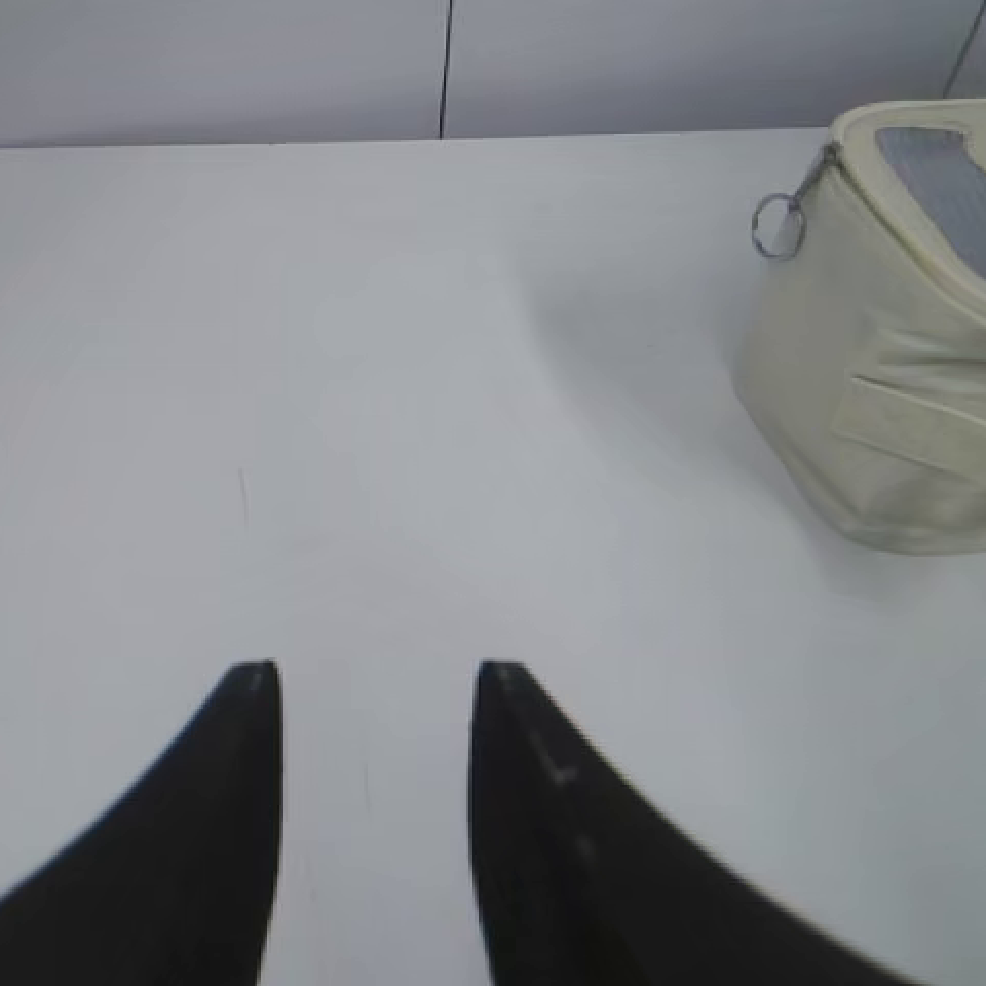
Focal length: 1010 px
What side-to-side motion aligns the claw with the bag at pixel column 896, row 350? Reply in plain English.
Probably 0.203 m to the right.

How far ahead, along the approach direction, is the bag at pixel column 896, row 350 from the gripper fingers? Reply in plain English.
0.280 m forward.

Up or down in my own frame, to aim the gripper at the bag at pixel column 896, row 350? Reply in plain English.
It's down in the gripper's frame.

